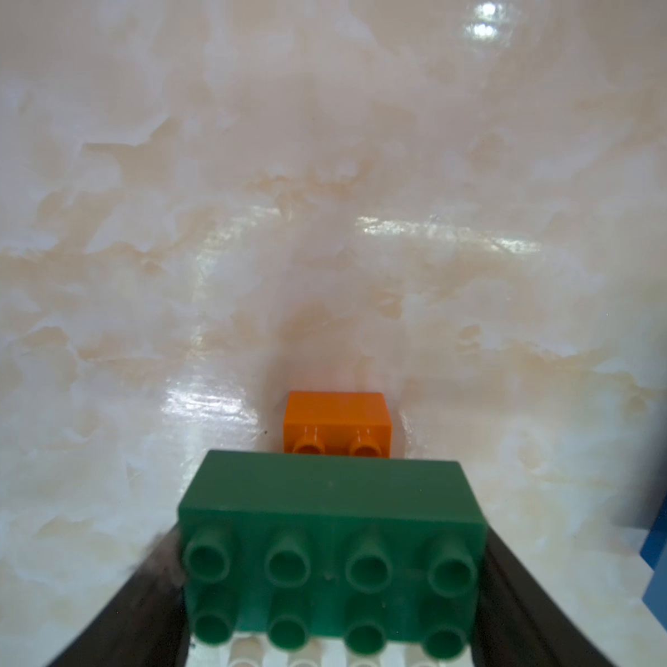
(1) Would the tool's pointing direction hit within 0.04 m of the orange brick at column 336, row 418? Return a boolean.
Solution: True
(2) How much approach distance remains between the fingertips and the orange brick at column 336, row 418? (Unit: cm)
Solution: Roughly 2.4 cm.
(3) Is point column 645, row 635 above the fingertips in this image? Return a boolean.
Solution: False.
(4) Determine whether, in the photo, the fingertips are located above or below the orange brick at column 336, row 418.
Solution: The fingertips appear below the orange brick at column 336, row 418 in the photo.
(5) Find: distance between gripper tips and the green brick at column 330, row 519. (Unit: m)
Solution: The green brick at column 330, row 519 is 0.032 m away.
